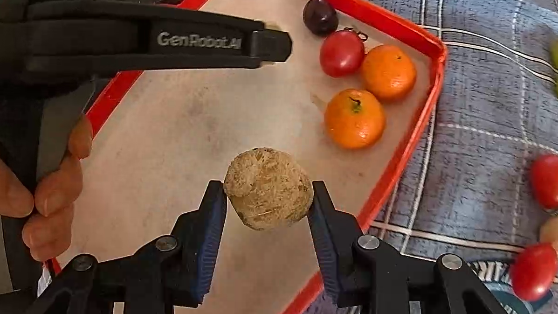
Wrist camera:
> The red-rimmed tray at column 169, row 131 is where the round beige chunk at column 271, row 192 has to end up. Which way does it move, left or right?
left
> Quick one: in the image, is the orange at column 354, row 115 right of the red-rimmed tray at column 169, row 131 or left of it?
right
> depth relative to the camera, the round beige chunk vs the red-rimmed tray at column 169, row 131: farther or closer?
closer
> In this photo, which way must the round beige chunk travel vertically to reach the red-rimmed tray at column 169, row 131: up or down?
up
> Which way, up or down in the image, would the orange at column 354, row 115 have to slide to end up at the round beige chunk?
down
